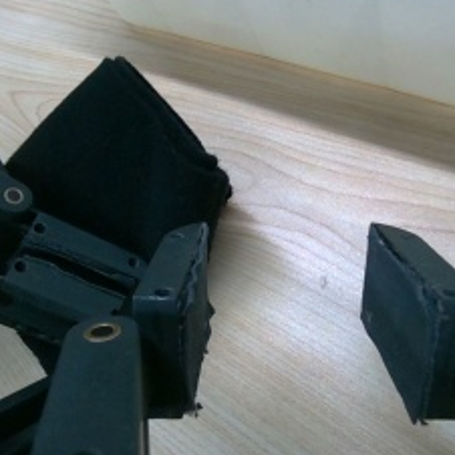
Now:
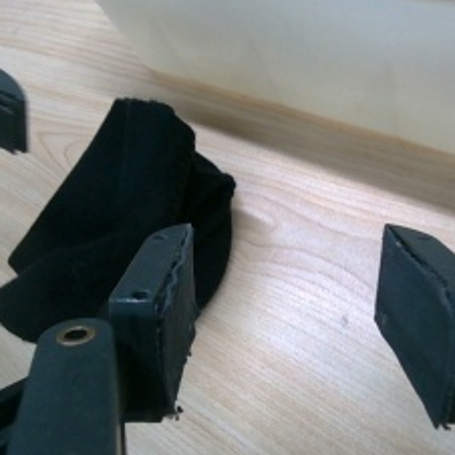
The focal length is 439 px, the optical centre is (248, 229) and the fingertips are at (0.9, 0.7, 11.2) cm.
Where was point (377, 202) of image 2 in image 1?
[362, 156]
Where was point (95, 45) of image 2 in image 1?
[72, 0]
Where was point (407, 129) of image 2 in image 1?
[397, 79]
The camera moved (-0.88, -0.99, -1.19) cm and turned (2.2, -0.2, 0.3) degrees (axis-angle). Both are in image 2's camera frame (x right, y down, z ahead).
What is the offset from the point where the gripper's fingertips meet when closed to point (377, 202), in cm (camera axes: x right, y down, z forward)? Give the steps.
In image 1: (362, 156)
Lens distortion: small
Without the rotation = (362, 156) rotated by (-2.2, 0.2, -0.3) degrees = (363, 173)
Disparity in y = 173 - 202 = -29 px
Pixels from centre = 173 - 229 = -56 px
Depth = (focal length * move down - pixels from centre * move ahead) / disparity = (439 * (-0.99) - (-56) * (-1.19)) / (-29) = (-434.61 - 66.64) / (-29) = -501.25 / (-29) = 17.3 cm
Right of the camera = (x - centre x) * depth / focal length = (377 - 248) * 17.3 / 439 = 5.1 cm
Down from the camera = (y - centre y) * depth / focal length = (202 - 229) * 17.3 / 439 = -1.1 cm
From the fingertips = (right, down, depth) - fingertips = (5.1, -1.1, 17.3) - (0.9, 0.7, 11.2) = (4.2, -1.8, 6.1) cm
Would closing now pinch that exact spot? no
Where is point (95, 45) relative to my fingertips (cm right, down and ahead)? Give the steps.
In image 1: (72, 0)
Lens distortion: small
Without the rotation = (72, 0) rotated by (-2.2, 0.2, -0.3) degrees = (76, 22)
Disparity in y = 22 - 45 = -23 px
Pixels from centre = 22 - 229 = -207 px
Depth = (focal length * move down - pixels from centre * move ahead) / disparity = (439 * (-0.99) - (-207) * (-1.19)) / (-23) = (-434.61 - 246.33) / (-23) = -680.94 / (-23) = 29.6 cm
Right of the camera = (x - centre x) * depth / focal length = (95 - 248) * 29.6 / 439 = -10.3 cm
Down from the camera = (y - centre y) * depth / focal length = (45 - 229) * 29.6 / 439 = -12.4 cm
From the fingertips = (right, down, depth) - fingertips = (-10.3, -12.4, 29.6) - (0.9, 0.7, 11.2) = (-11.2, -13.1, 18.4) cm
Would closing now pinch that exact spot? no
